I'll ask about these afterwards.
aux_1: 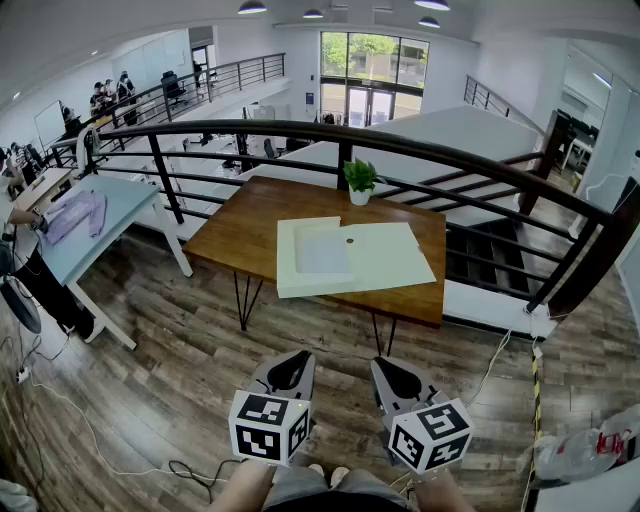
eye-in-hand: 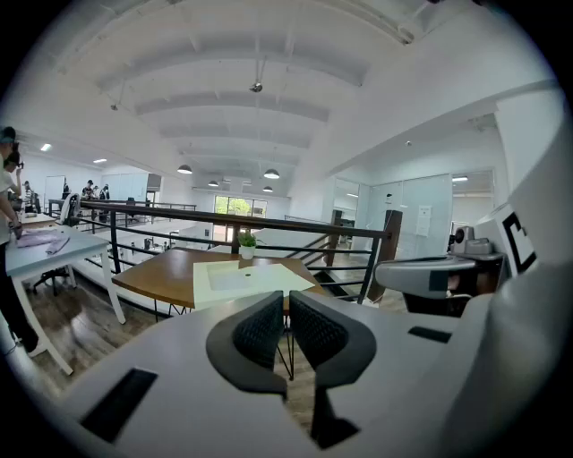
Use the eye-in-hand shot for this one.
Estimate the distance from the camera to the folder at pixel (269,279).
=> 0.66m
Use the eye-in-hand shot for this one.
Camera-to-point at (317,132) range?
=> 3.42m
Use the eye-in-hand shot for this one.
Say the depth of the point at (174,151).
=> 3.81m
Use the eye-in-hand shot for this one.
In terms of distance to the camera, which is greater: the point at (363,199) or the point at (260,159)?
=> The point at (260,159)
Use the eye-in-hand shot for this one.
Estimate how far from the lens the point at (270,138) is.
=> 3.78m
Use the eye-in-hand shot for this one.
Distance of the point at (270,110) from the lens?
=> 2.70m
